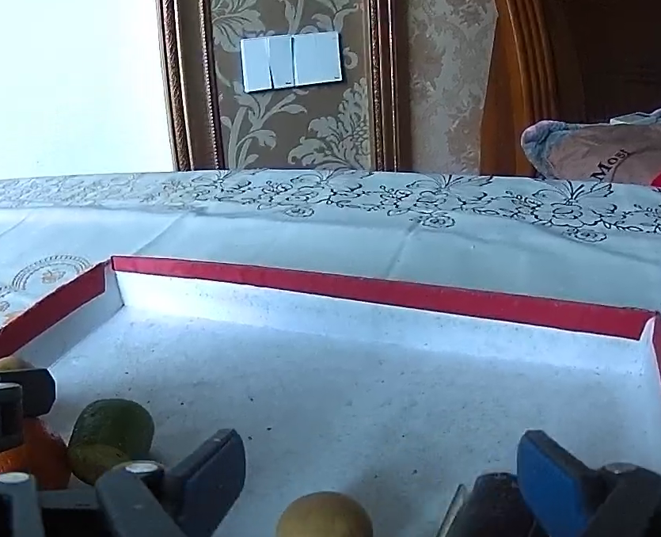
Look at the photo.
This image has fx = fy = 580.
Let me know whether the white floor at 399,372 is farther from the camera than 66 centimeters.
no
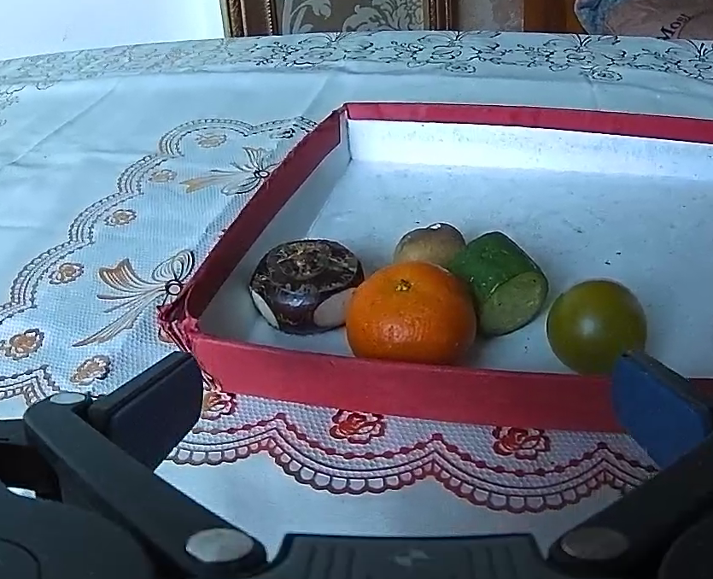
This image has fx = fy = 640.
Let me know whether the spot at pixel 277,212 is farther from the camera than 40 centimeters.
no
